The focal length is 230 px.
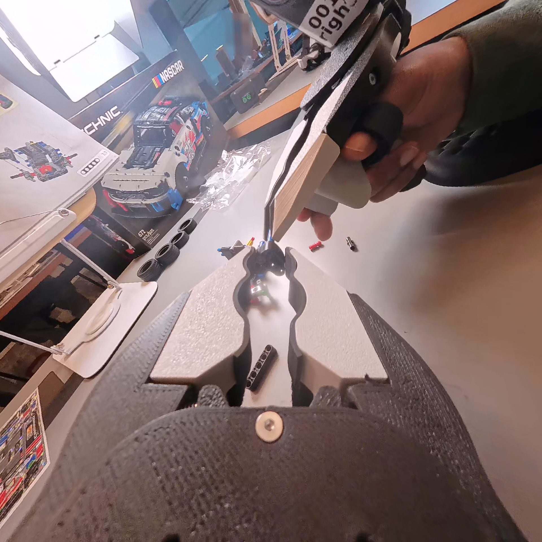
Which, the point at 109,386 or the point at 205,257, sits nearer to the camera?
the point at 109,386

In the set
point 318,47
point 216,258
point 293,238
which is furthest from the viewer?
point 318,47

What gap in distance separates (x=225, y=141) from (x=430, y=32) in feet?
1.553

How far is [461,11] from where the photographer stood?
14.21 inches

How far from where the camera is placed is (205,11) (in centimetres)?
349.8

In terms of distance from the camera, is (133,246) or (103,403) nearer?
(103,403)

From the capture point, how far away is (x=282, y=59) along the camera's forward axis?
4.016 ft

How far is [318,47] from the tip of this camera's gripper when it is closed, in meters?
0.715

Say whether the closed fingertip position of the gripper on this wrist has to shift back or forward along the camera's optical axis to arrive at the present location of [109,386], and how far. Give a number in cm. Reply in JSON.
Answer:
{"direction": "back", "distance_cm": 9.1}

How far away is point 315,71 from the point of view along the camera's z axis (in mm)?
584

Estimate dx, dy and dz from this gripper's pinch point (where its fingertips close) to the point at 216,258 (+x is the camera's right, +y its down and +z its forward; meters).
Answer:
(-0.085, -0.005, 0.206)

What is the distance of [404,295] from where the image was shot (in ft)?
0.576

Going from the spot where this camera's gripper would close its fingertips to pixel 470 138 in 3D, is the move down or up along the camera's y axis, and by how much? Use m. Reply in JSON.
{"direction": "up", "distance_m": 0.114}

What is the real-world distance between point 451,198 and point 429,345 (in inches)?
5.75

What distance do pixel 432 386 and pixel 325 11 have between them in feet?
0.738

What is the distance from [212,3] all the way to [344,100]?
538.1 cm

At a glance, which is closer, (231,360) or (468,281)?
(231,360)

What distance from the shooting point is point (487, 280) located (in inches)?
6.06

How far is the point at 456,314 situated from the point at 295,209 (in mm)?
127

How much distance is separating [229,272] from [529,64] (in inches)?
9.12

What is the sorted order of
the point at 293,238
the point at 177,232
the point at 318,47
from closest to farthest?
1. the point at 293,238
2. the point at 177,232
3. the point at 318,47

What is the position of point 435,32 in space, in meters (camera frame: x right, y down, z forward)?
(0.280, -0.407, 0.387)

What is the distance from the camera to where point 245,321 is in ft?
0.266

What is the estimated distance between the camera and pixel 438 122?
168 mm

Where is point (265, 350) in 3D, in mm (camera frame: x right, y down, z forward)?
(-5, 69, 197)

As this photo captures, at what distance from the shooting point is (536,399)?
0.365ft

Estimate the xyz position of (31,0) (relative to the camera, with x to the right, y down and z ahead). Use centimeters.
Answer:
(-41.0, -46.3, 38.9)
